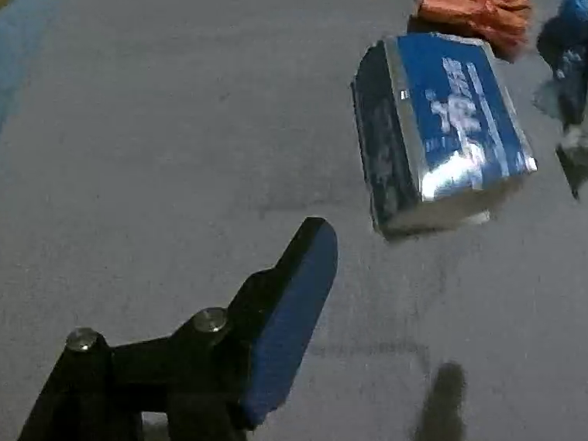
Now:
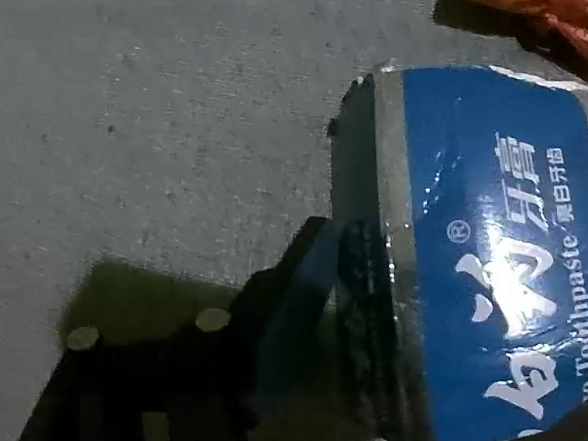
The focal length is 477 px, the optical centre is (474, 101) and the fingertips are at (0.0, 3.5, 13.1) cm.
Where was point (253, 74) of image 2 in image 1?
[301, 59]
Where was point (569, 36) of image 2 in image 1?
[483, 32]
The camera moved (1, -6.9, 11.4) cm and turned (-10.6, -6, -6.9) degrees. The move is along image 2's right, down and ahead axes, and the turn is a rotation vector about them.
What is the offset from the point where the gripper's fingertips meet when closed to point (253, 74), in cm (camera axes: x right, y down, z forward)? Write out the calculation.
In image 1: (301, 59)
Lens distortion: noticeable, but triangulation still works here
With the camera's turn undone = (301, 59) rotated by (10.6, 6, 6.9) degrees = (362, -47)
Parallax in y = -47 - 74 = -121 px
Pixels from centre = -47 - 101 = -148 px
Depth = (focal length · move down - pixels from centre · move ahead) / parallax = (477 · (-6.9) - (-148) · 11.4) / (-121) = (-3291.3 - (-1687.2)) / (-121) = -1604.1 / (-121) = 13.3 cm
Right of the camera ≈ -6.7 cm
Down from the camera ≈ -0.8 cm
Offset = (right, down, depth) - fingertips = (-6.7, -0.8, 13.3) - (0.0, 3.5, 13.1) = (-6.7, -4.3, 0.2) cm
Would closing now pinch that exact spot? no
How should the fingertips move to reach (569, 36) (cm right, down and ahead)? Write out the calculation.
In image 1: (483, 32)
Lens distortion: small
With the camera's turn undone = (483, 32) rotated by (10.6, 6, 6.9) degrees = (549, -58)
Parallax in y = -58 - 36 = -94 px
Pixels from centre = -58 - 101 = -159 px
Depth = (focal length · move down - pixels from centre · move ahead) / parallax = (477 · (-6.9) - (-159) · 11.4) / (-94) = (-3291.3 - (-1812.6)) / (-94) = -1478.7 / (-94) = 15.7 cm
Right of the camera = (x - centre x) · depth / focal length = (569 - 474) · 15.7 / 477 = 3.1 cm
Down from the camera = (y - centre y) · depth / focal length = (36 - 101) · 15.7 / 477 = -2.1 cm
Offset = (right, down, depth) - fingertips = (3.1, -2.1, 15.7) - (0.0, 3.5, 13.1) = (3.1, -5.6, 2.6) cm
Would closing now pinch that exact spot? no
